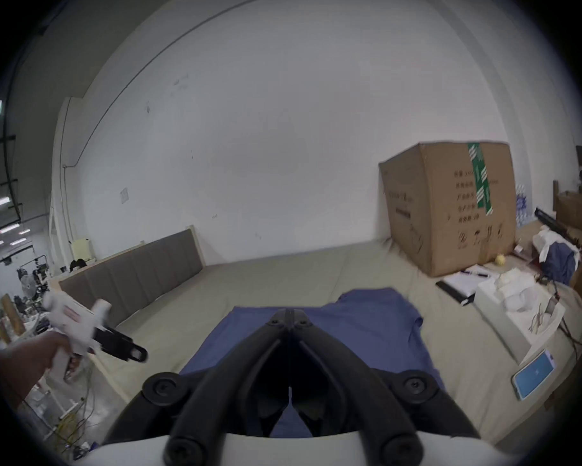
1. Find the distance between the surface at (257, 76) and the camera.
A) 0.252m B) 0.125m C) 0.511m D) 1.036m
D
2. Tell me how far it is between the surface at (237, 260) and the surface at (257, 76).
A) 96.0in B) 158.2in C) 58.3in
C
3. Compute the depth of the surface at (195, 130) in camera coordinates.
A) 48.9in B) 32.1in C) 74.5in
A
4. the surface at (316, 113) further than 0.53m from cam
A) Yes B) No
A
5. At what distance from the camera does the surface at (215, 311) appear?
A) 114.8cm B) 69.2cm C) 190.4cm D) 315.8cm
B
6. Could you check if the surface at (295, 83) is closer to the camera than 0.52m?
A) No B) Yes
A
